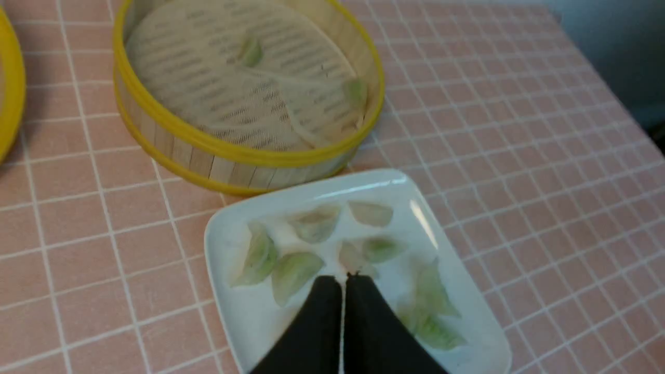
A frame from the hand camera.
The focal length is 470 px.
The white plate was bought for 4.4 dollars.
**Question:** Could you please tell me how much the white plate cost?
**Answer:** 4.4 dollars

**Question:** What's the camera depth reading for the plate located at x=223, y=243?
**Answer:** 39.2 centimetres.

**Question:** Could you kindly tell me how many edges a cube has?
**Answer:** 12 edges

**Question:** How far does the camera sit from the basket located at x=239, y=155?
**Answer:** 39.0 centimetres.

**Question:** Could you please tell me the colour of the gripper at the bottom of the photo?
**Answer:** Black

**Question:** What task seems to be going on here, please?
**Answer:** Moving dumplings between steamer and plate

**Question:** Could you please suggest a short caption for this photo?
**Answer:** Dumplings on a plate beside a steamer

